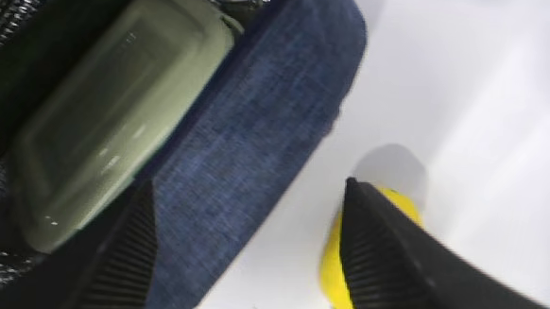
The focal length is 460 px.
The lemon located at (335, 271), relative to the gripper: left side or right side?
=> Right.
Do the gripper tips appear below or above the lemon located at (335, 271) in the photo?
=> Above.
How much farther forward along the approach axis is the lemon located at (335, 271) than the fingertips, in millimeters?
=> Roughly 95 mm.
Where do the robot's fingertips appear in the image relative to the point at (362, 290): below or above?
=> Above.
